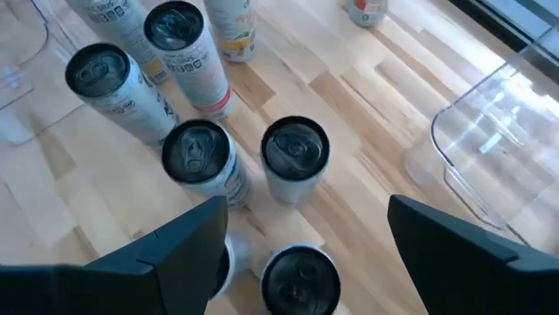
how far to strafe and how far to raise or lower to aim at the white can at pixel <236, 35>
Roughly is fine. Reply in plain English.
7cm left and 8cm up in the gripper's frame.
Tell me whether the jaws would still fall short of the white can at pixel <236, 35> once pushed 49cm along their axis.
no
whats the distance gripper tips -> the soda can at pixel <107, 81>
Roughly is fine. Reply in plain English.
I estimate 22cm.
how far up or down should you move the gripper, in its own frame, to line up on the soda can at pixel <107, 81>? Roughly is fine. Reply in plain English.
Go 3cm up.
